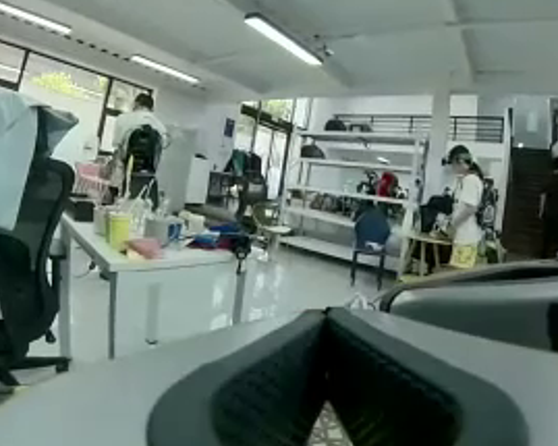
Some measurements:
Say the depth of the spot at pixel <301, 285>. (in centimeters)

331.6 cm

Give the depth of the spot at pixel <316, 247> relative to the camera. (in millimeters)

4492 mm

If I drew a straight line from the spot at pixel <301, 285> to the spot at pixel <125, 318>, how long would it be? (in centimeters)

254.1 cm

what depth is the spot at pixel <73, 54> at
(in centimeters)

415.2 cm

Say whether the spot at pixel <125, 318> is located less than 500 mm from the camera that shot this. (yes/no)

no

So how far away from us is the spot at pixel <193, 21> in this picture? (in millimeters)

3329 mm

